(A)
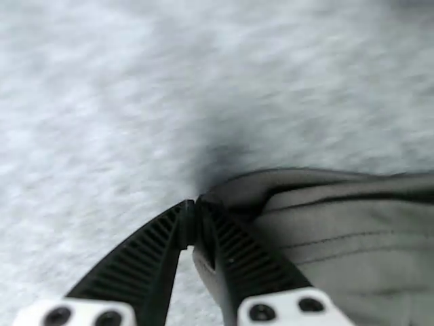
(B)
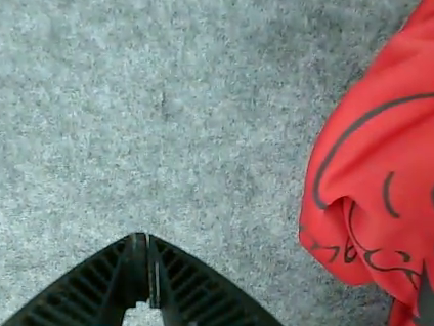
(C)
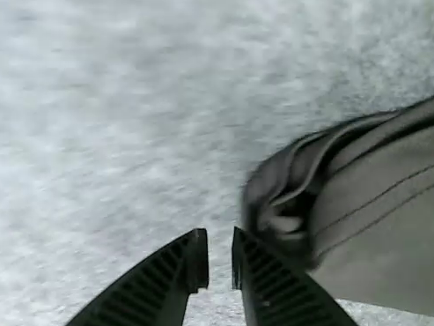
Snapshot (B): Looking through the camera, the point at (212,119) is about 204 mm away.
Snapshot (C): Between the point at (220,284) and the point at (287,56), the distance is 124 mm.
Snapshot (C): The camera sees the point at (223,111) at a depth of 126 mm.
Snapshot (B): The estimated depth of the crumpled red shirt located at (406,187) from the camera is 152 mm.
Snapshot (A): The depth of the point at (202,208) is 120 mm.
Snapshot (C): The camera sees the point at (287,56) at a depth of 114 mm.
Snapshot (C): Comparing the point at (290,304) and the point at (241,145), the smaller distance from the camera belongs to the point at (290,304).
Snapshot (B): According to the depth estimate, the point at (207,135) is 206 mm from the camera.
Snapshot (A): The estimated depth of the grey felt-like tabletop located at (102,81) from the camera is 96 mm.
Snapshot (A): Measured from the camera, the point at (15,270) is 169 mm away.
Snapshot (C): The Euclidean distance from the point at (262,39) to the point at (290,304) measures 68 mm.
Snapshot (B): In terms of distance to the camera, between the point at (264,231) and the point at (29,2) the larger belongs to the point at (264,231).
